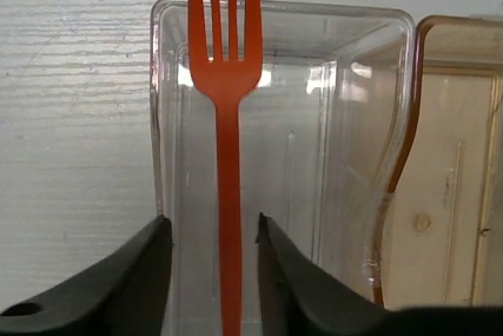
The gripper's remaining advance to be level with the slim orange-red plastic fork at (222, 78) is 3 centimetres.
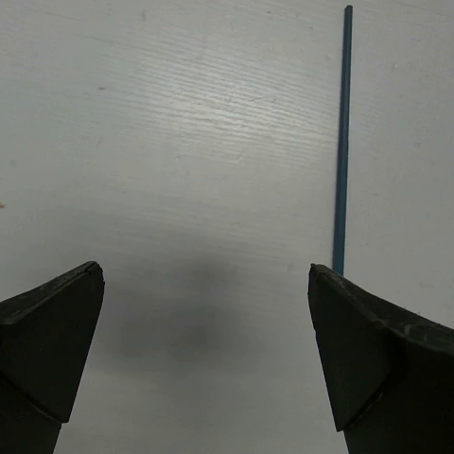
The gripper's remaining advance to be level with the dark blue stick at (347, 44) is 16 centimetres.
